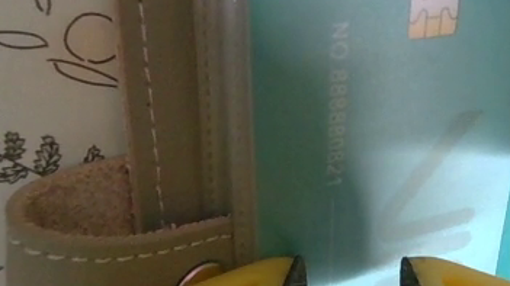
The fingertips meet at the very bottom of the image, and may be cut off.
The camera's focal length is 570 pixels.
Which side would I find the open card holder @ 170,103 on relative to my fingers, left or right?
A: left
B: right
A

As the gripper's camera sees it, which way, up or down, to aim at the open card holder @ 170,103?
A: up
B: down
A

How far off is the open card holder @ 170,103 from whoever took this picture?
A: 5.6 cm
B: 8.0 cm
B

